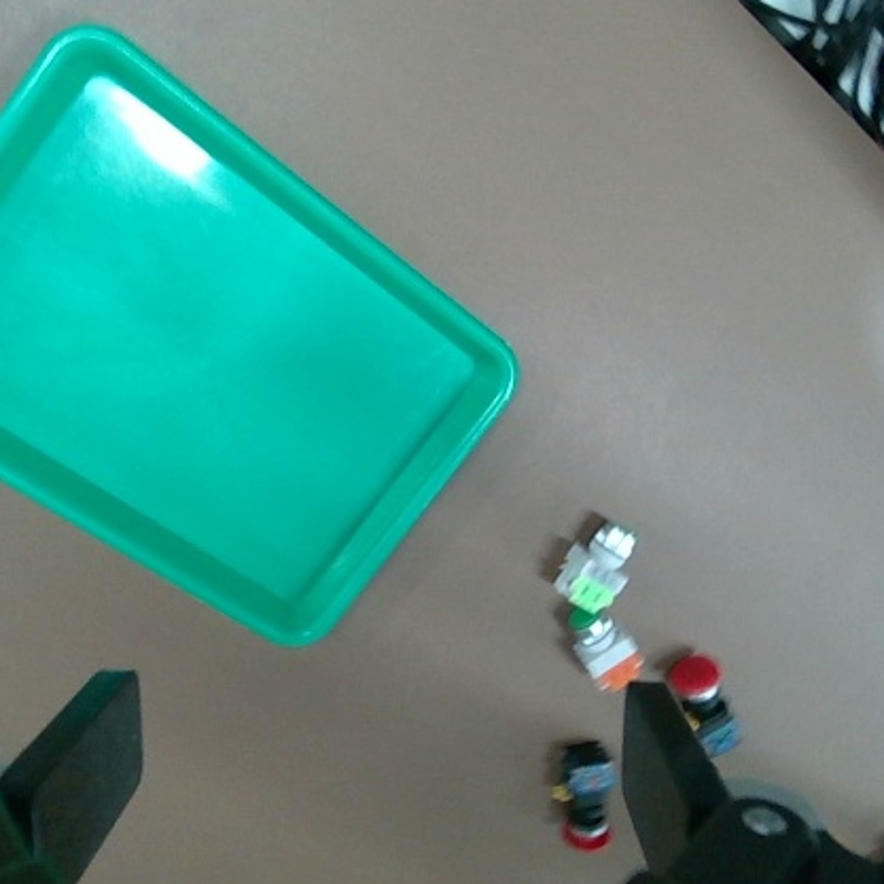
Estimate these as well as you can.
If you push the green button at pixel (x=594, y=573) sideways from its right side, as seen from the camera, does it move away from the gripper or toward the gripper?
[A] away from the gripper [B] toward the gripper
B

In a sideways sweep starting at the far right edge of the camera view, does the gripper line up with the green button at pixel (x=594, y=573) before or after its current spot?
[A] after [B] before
B

